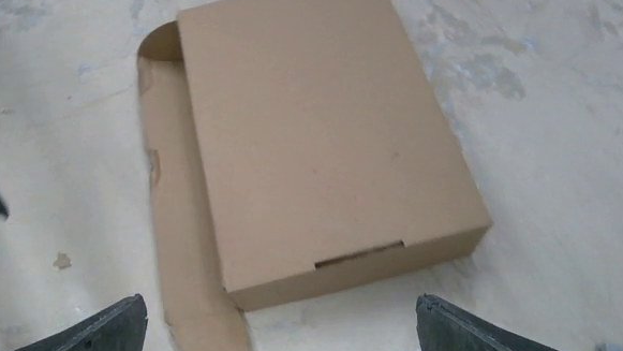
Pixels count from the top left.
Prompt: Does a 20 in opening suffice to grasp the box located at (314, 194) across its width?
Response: yes

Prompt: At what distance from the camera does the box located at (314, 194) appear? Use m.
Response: 0.324

